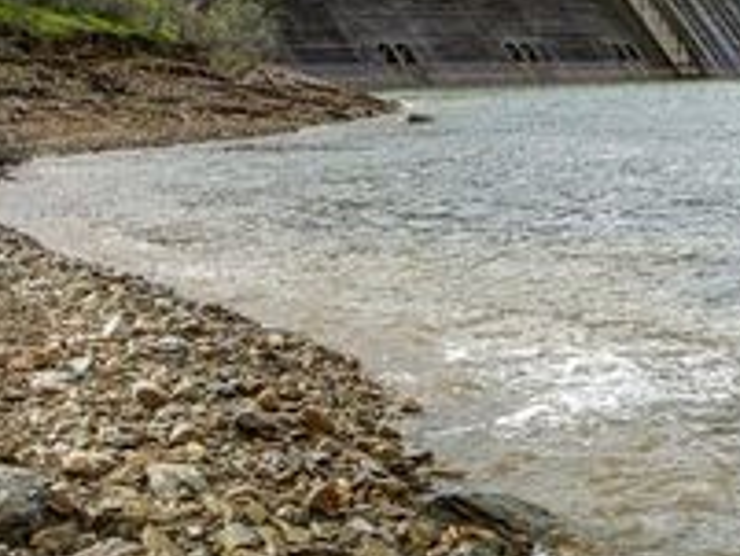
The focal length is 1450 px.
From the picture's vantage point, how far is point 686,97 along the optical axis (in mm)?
63787

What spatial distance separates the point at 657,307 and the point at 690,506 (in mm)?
6209

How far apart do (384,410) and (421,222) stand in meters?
11.0

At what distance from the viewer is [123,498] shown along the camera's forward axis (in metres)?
6.98

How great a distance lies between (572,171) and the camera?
29122 mm

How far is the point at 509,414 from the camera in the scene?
985 cm

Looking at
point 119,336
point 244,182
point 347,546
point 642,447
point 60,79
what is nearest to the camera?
point 347,546

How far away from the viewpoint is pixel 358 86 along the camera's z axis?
66.3m

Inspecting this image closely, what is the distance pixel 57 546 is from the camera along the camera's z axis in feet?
20.2

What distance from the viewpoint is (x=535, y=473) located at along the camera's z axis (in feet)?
27.8

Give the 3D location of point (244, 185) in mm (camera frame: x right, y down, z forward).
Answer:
(-2156, -1639, 26444)

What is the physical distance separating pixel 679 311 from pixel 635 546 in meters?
6.67

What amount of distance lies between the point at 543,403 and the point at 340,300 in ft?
15.5

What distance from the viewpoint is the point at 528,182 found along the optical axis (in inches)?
1054

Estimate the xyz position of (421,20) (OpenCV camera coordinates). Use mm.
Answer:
(2710, -13224, 74800)

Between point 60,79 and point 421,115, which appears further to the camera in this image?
point 421,115

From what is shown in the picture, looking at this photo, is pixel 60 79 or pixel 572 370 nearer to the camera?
pixel 572 370

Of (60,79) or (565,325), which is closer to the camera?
(565,325)

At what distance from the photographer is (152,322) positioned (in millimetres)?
11860

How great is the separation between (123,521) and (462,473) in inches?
95.6

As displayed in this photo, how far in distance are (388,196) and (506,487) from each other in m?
16.2

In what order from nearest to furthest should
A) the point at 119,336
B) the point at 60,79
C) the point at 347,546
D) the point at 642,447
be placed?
the point at 347,546, the point at 642,447, the point at 119,336, the point at 60,79

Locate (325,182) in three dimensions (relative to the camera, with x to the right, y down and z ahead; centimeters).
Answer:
(-76, -175, 2696)
